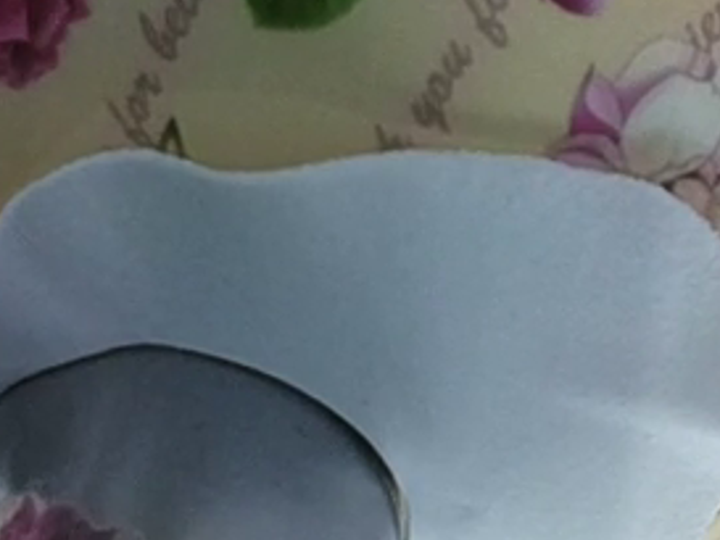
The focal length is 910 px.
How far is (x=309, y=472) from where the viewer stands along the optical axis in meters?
0.093

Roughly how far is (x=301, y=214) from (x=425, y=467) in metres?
0.033

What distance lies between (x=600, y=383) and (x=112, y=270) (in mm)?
51

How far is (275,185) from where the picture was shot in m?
0.086

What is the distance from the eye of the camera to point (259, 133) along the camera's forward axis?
87 mm

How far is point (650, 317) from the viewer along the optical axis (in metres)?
0.087

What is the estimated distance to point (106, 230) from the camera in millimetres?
88

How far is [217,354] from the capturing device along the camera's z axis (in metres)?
0.096

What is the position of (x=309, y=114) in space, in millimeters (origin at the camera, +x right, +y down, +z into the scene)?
(-5, -15, 86)

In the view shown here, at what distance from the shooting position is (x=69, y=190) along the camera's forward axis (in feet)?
0.280

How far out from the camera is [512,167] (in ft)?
0.272

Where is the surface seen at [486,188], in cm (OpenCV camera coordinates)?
(1.2, -0.8, 8.4)

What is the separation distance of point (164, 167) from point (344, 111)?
0.018 metres

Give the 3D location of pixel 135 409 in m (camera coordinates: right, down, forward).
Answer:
(-0.023, 0.015, 0.092)

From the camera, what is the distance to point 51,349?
0.097 m

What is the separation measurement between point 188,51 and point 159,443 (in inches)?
1.52

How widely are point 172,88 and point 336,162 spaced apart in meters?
0.018

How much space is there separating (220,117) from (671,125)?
0.144 feet
